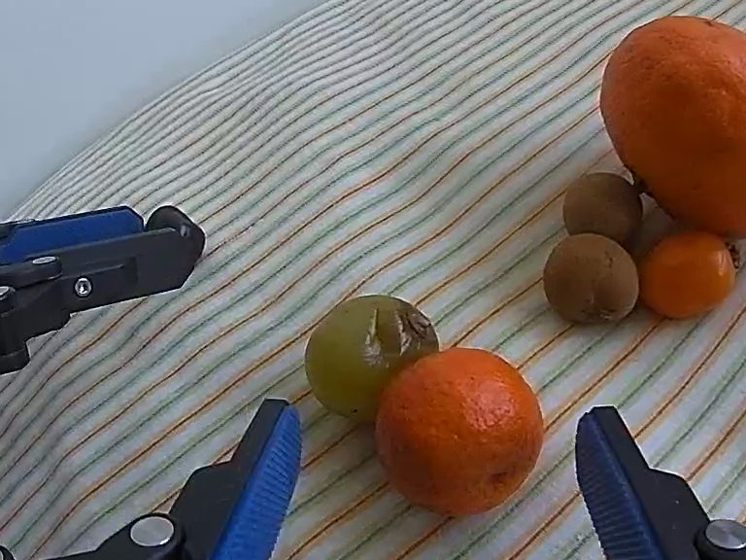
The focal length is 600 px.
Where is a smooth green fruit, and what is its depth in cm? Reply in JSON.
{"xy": [367, 356], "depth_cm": 14.2}
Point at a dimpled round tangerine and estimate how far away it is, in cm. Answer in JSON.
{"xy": [459, 431], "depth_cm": 11.9}
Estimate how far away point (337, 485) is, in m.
0.148
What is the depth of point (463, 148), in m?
0.219
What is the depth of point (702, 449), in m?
0.137
